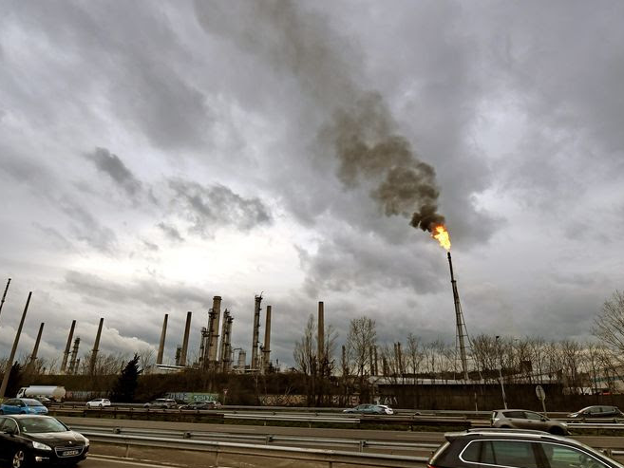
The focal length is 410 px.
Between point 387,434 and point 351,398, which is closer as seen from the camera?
point 387,434

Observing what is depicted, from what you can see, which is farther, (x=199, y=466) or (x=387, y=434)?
(x=387, y=434)

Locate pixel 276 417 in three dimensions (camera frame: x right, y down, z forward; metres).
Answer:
(-2.52, 13.81, 29.84)

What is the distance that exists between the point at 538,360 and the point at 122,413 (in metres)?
56.2

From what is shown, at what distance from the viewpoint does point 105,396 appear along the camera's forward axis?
63.8m

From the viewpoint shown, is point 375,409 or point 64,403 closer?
point 375,409

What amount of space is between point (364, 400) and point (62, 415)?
32000 mm

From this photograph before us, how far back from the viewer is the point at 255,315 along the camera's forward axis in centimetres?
7989

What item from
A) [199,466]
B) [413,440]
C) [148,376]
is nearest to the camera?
[199,466]

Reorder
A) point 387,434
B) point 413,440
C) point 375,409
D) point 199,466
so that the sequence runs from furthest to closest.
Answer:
point 375,409
point 387,434
point 413,440
point 199,466

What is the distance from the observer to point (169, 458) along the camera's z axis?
539 inches

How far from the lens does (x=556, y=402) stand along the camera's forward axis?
139 feet

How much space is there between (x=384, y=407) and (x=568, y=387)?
33.6 metres

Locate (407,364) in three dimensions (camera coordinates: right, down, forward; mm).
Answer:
(16038, 21931, 65699)

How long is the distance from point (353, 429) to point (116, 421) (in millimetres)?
17936

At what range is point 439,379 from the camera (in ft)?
194

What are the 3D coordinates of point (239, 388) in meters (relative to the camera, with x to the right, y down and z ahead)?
(-10.93, 24.29, 62.44)

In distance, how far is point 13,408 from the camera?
2612 cm

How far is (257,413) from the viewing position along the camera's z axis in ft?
119

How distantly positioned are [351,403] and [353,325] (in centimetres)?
1386

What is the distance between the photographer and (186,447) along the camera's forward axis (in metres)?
13.0

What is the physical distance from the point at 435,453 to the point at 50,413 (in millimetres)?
37941

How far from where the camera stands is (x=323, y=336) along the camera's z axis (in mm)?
60114
